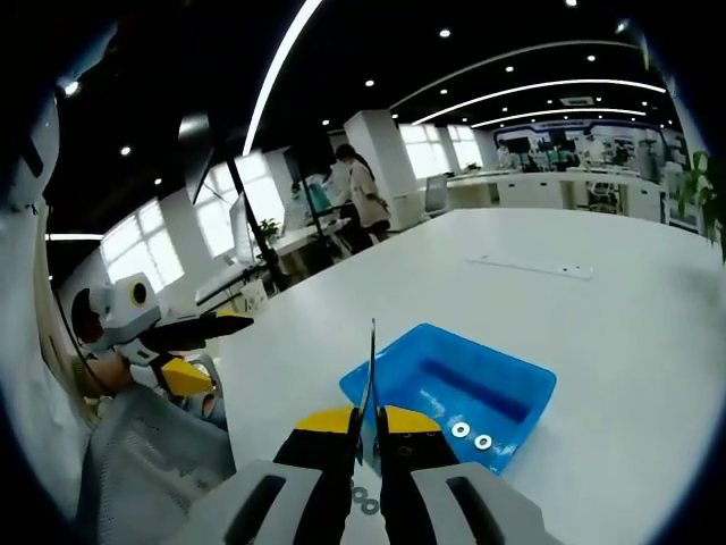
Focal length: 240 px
Operator: Let me know the depth of the spot at (397, 164). Roughly is fine. Say it as you would aloud.
Robot: Three hundred sixty-four centimetres.
Operator: Next, the distance between the spot at (397, 164) and the spot at (407, 216). Roughly is fine. Say it as you would aloud.
Robot: Ninety-eight centimetres.
Operator: From the camera, how far is the spot at (407, 216)? Roughly is fine. Say it as you would aloud.
Robot: Three hundred sixty-two centimetres.
Operator: Depth-wise, the spot at (535, 333) or the spot at (462, 438): which comes first?
Robot: The spot at (462, 438).
